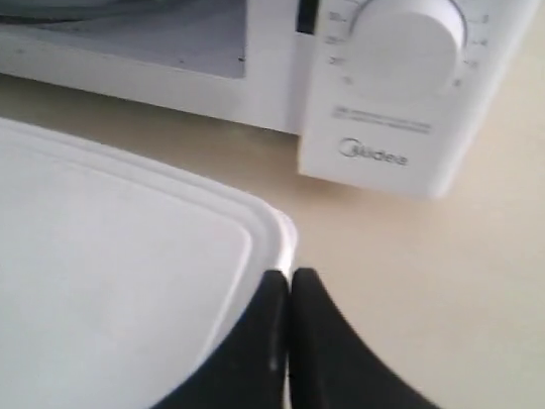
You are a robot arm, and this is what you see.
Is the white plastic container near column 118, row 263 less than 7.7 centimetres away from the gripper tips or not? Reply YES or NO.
NO

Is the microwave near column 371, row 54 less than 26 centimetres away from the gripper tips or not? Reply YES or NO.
YES

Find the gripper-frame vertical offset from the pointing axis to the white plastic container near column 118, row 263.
down: 5.7 centimetres

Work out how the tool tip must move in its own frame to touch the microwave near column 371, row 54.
right: 3.3 centimetres, up: 4.7 centimetres, forward: 9.8 centimetres

